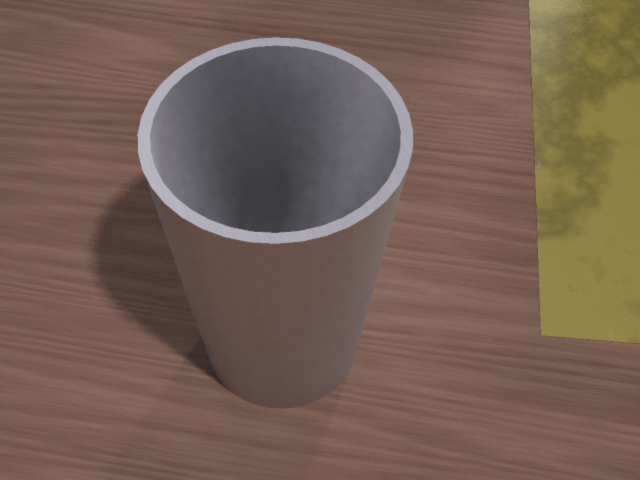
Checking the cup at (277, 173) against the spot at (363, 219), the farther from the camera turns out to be the cup at (277, 173).
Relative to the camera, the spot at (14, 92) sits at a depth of 409 mm.
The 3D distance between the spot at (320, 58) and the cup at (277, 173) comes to 45 mm.
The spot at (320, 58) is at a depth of 285 mm.
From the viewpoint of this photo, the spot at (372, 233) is 262 mm away.
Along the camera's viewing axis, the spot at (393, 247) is 368 mm out.
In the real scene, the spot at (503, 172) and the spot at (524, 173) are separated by 7 mm, point to point.
